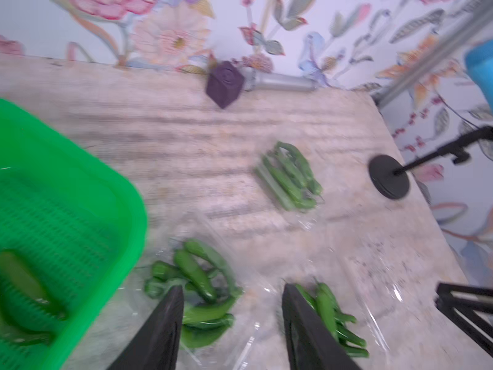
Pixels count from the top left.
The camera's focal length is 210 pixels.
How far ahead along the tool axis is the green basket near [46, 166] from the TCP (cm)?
roughly 17.8 cm
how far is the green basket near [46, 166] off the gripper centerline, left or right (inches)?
left: 9.3 in
